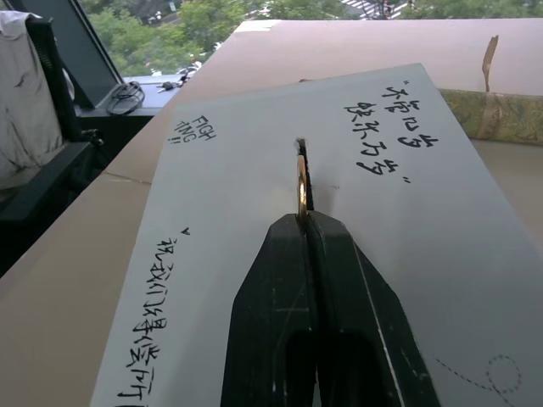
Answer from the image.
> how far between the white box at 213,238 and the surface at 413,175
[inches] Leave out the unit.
2.8
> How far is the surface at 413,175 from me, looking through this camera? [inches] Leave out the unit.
4.4
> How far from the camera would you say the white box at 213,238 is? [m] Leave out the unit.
0.112
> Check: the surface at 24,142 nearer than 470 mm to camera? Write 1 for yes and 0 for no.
0
